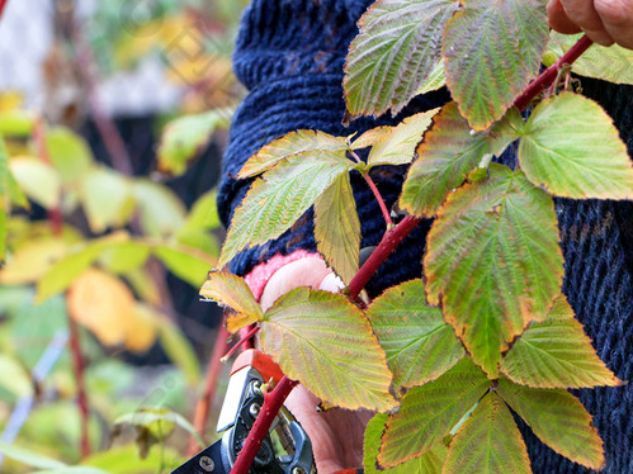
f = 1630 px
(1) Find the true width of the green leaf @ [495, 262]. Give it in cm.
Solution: 5.4
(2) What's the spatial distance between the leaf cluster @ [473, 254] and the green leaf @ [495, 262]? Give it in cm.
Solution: 0.9
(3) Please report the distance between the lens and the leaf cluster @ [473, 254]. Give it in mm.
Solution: 650
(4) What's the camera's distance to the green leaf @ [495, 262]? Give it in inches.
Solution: 25.5
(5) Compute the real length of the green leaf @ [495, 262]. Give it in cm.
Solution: 8.3
